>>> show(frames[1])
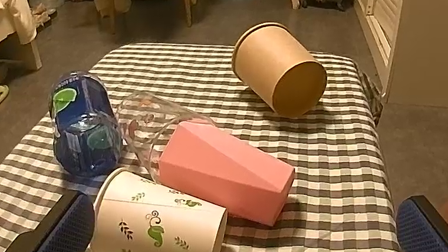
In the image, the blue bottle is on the left.
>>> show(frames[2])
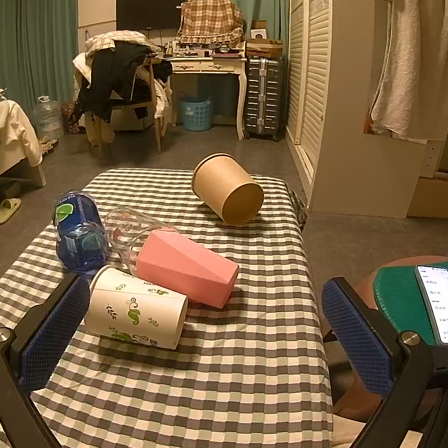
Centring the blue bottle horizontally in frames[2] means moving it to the right.
